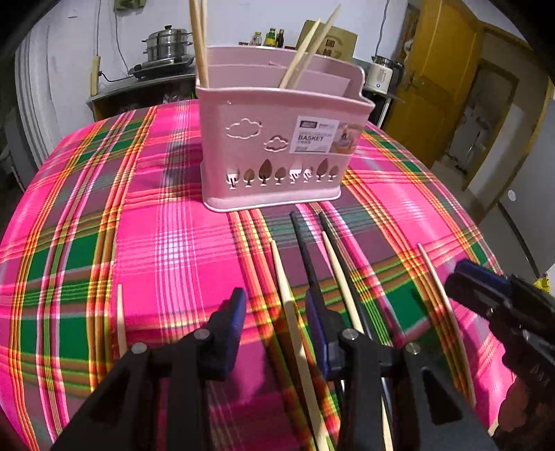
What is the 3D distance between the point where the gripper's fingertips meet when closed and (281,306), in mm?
18

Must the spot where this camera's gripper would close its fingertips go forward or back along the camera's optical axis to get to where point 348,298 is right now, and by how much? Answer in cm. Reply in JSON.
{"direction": "forward", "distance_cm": 1.9}

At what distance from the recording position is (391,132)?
123.0cm

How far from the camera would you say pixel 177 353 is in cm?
6.4

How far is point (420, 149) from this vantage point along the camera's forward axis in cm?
141.0

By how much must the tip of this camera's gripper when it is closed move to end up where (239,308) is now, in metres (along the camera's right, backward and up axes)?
(-0.017, 0.026, -0.001)

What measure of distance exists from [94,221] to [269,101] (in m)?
0.198

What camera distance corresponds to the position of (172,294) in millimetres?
134

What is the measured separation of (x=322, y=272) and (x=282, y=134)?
0.363 feet

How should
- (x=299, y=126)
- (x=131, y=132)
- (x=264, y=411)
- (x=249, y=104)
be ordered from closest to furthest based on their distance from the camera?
1. (x=264, y=411)
2. (x=249, y=104)
3. (x=299, y=126)
4. (x=131, y=132)

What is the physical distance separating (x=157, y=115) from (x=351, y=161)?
374 mm

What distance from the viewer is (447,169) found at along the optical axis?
2359 mm

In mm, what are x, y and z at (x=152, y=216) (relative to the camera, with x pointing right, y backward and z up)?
(-112, -173, 20)

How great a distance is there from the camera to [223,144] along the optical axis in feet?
0.464

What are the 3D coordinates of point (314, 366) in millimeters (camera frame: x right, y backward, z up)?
(26, -118, -82)

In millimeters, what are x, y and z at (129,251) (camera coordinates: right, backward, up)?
(-120, -147, -11)

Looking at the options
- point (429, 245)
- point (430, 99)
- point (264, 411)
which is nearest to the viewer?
point (264, 411)

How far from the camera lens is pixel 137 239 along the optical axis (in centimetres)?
15.6

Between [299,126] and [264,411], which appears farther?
[299,126]

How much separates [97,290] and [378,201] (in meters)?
0.296

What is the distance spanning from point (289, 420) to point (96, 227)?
0.228m

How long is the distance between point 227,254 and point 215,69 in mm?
149

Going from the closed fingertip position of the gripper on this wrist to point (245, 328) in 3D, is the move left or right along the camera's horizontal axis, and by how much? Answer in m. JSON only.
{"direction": "left", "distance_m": 0.019}

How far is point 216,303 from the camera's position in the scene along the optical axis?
0.136 meters

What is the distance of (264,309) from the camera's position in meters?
0.139

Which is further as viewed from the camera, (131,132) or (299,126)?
(131,132)
